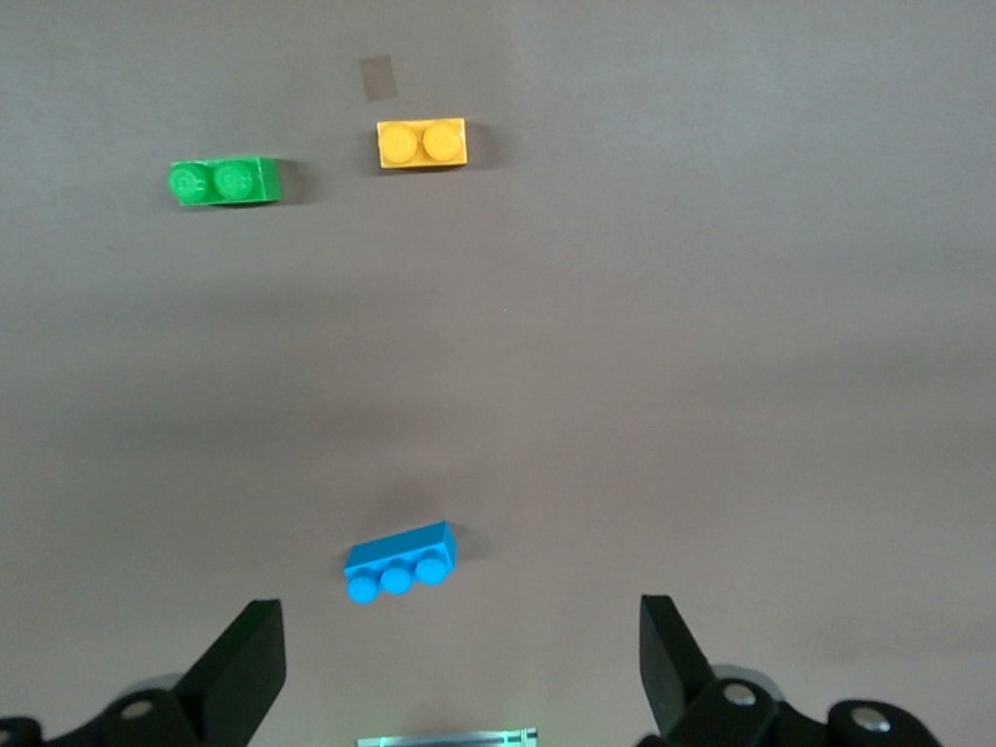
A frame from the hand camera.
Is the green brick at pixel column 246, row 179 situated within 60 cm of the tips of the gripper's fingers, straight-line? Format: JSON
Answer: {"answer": true}
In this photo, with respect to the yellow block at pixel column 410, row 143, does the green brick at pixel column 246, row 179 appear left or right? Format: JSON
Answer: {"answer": "left"}
